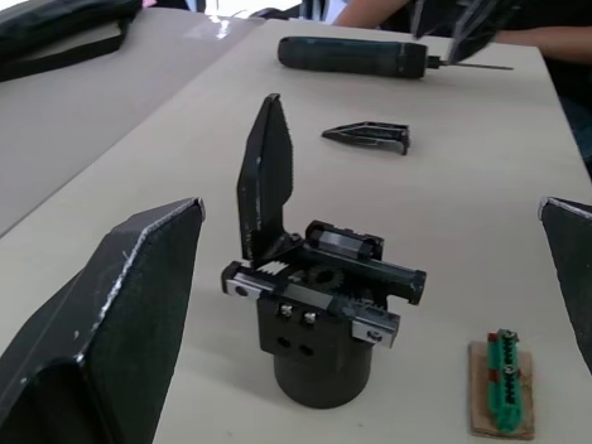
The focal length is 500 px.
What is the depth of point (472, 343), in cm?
26.1
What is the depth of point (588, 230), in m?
0.085
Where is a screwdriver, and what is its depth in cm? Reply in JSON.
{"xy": [394, 59], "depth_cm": 53.9}
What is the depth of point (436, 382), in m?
0.246
